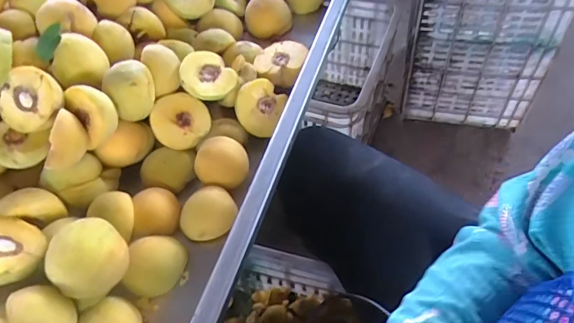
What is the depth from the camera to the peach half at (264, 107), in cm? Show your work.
Edges: (269, 81), (247, 132)
Actual size across the view ≈ 6.9 cm
Size in the image = √((269 − 247)² + (132 − 81)²) = 56 px
Focal length ≈ 410 px
Distance from the camera = focal length × actual size / size in the image = 410 × 6.9 / 56 = 50.5 cm
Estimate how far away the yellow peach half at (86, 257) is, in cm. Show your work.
Edges: (44, 258), (129, 257)
Actual size across the view ≈ 7.7 cm
Size in the image = √((129 − 44)² + (258 − 257)²) = 85 px
Distance from the camera = focal length × actual size / size in the image = 410 × 7.7 / 85 = 37.1 cm
